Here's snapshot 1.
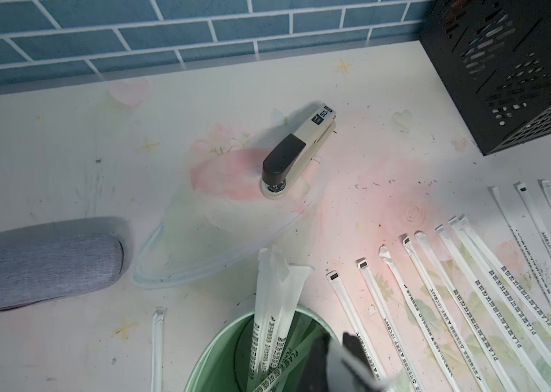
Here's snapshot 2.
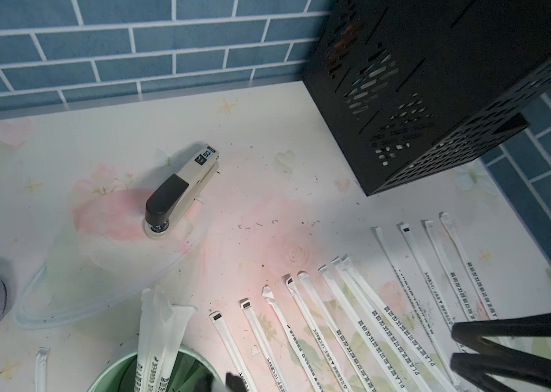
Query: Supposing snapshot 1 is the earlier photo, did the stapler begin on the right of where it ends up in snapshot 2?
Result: yes
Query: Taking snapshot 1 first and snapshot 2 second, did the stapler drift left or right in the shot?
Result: left
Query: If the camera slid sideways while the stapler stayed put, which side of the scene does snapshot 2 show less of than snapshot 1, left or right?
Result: left
